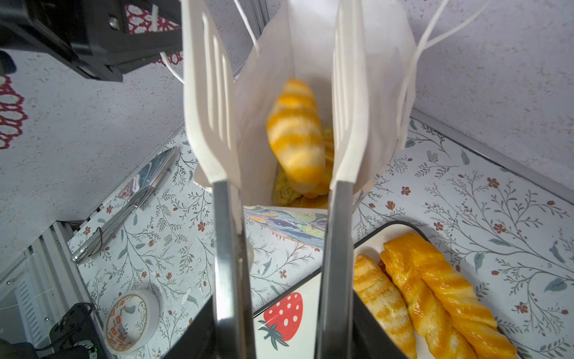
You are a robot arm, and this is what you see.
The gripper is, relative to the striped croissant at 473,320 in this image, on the left.
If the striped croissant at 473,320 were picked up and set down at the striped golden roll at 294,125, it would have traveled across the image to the left.
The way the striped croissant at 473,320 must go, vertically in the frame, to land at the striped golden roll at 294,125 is up.
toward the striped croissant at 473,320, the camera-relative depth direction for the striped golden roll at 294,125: farther
